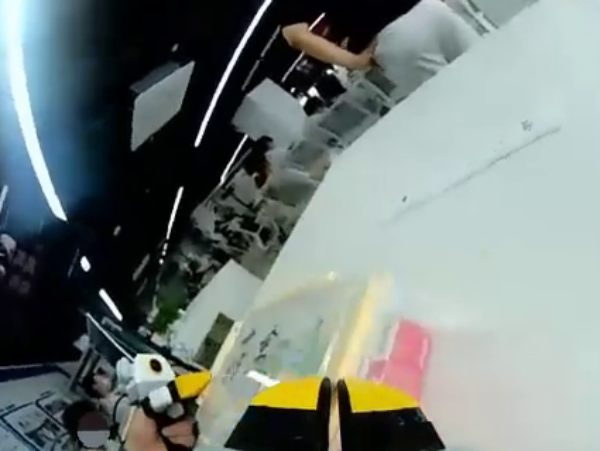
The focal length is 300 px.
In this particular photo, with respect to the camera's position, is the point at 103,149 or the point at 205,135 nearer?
the point at 103,149

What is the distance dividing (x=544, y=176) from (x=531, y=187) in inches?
0.67

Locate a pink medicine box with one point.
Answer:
(404, 356)

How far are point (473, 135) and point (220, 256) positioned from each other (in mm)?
5357

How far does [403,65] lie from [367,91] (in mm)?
1385

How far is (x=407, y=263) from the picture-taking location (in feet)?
1.022

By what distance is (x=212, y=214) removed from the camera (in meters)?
5.243

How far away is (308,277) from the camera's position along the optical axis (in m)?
0.544

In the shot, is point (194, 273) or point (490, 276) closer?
point (490, 276)

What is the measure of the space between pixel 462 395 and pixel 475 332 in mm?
48

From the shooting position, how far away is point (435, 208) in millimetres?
330

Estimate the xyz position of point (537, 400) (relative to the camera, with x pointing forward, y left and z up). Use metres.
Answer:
(0.104, -0.130, -0.097)

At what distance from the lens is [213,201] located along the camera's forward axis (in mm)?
5189

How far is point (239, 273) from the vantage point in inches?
90.07

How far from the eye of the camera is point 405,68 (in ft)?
3.330

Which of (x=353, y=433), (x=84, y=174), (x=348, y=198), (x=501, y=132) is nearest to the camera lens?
(x=353, y=433)

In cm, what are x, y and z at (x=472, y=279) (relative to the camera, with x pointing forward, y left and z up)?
(21.3, -14.1, -4.3)

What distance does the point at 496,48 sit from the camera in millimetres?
460
